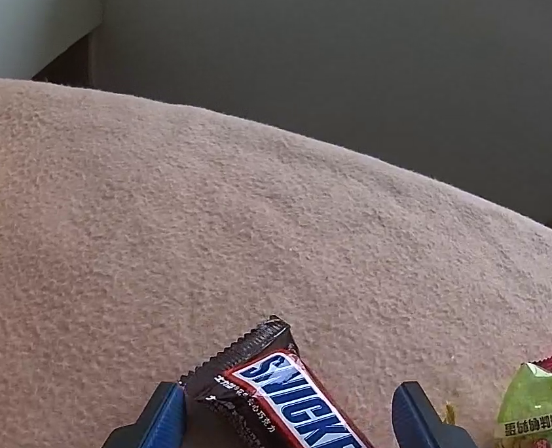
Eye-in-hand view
The actual distance between pixel (168, 242) and pixel (117, 193) is close to 0.035 m.
Between pixel (57, 310) and pixel (168, 242), the one that comes first in depth is pixel (57, 310).
Between pixel (124, 159) and pixel (424, 356), the distance is 0.157 m.
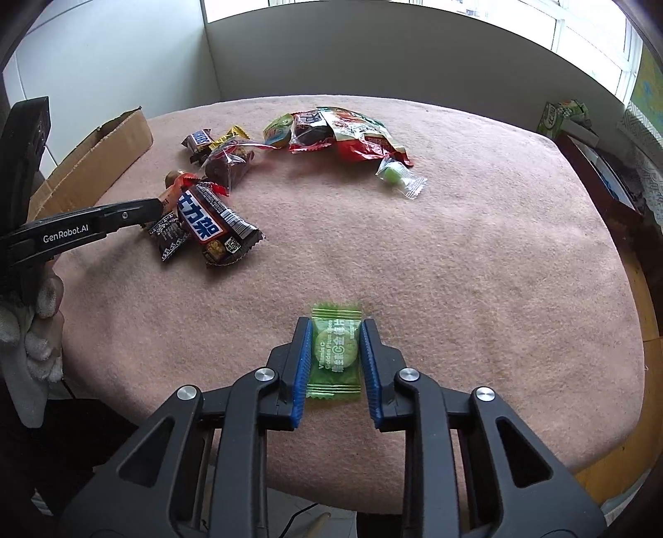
The actual distance between pixel (262, 154) and pixel (366, 52) is close to 0.595 m.
Between pixel (489, 341) and pixel (201, 461), the one that comes first in depth is pixel (201, 461).
Between pixel (258, 246) and pixel (135, 379), the distance is 0.116 m.
